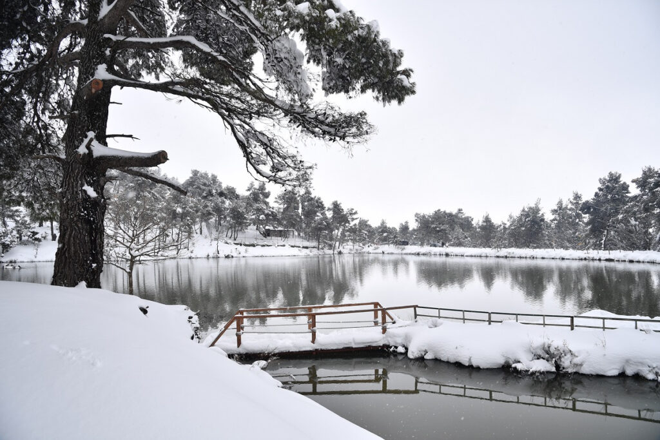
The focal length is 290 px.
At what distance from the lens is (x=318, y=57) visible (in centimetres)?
514

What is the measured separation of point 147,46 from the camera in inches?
182

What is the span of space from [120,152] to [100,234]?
1.46 meters

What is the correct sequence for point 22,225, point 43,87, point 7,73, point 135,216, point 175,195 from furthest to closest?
point 175,195 > point 22,225 > point 135,216 > point 43,87 > point 7,73

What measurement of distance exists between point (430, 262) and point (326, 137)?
4502cm

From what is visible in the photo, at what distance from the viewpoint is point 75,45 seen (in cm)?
597

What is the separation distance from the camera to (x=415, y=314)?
10.9 m

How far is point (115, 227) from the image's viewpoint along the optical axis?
15.5 meters

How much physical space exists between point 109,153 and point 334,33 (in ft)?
13.4

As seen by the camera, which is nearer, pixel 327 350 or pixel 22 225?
pixel 327 350

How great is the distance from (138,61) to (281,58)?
4646mm

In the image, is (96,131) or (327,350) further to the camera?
(327,350)

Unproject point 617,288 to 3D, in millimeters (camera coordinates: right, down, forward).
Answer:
(21932, 5219, 21938)

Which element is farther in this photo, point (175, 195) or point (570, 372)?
point (175, 195)

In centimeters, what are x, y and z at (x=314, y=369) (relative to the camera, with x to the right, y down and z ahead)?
(-48, 469, 901)

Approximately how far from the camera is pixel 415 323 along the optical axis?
1066cm

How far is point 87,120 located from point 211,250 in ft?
190

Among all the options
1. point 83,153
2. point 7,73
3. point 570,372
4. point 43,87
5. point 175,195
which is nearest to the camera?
point 83,153

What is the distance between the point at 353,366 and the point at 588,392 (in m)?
6.21

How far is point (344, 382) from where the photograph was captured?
8.29 meters

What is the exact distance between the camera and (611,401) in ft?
23.2

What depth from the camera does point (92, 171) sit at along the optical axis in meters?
4.67

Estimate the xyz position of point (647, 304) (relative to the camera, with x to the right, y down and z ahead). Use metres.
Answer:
(18.79, 5.00, 17.00)
